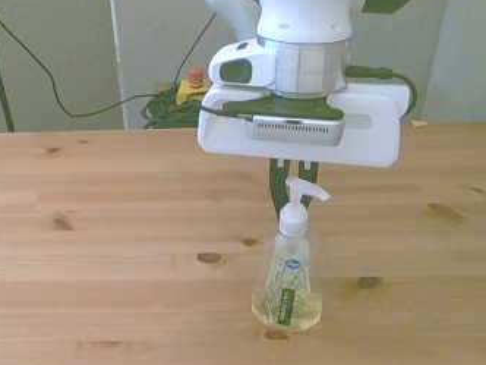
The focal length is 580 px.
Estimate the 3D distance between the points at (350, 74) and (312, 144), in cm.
7.5
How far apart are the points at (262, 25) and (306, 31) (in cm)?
4.4
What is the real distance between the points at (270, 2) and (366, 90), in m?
0.12
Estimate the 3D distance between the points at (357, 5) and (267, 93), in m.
0.13
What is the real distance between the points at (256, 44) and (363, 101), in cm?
11.2
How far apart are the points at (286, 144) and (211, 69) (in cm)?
10.6
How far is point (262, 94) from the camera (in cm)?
55.1
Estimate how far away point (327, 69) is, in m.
0.51
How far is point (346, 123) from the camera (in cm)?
55.1
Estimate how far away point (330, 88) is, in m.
0.52
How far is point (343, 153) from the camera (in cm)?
56.1
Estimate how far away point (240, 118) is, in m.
0.57
